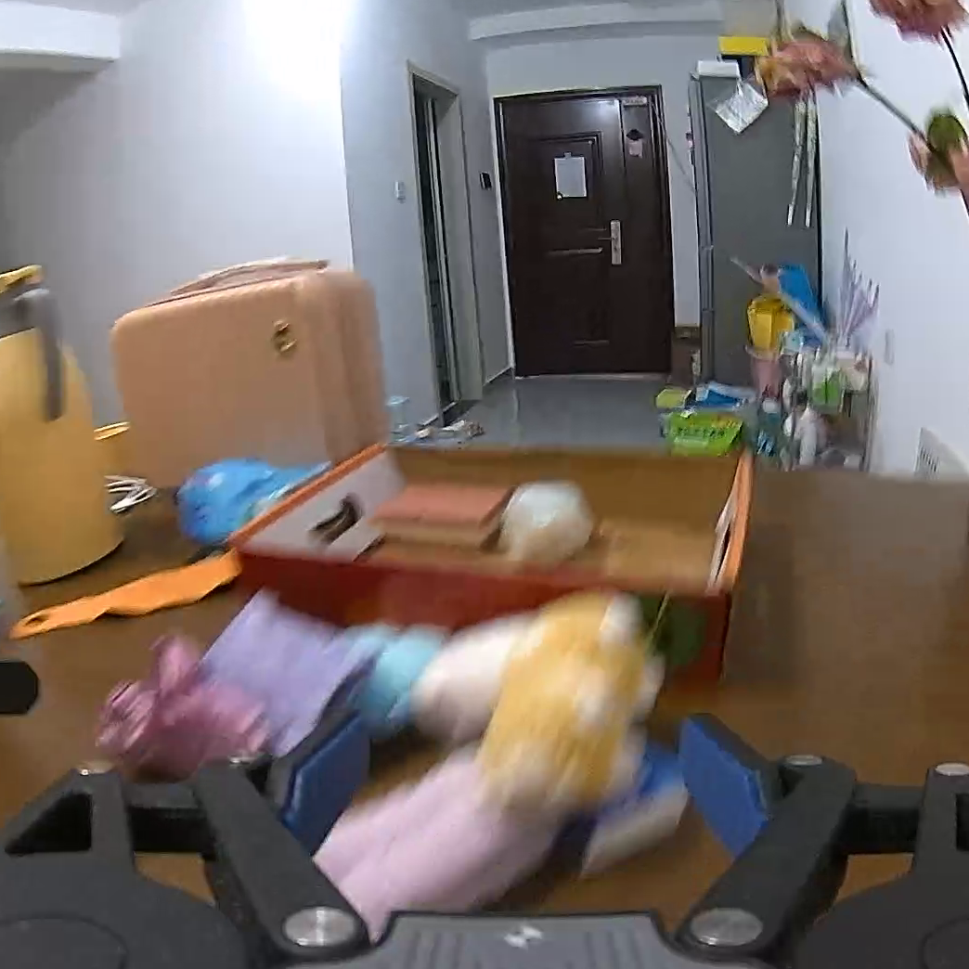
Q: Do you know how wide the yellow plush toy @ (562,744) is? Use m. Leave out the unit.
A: 0.057
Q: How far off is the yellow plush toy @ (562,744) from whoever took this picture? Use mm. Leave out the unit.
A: 253
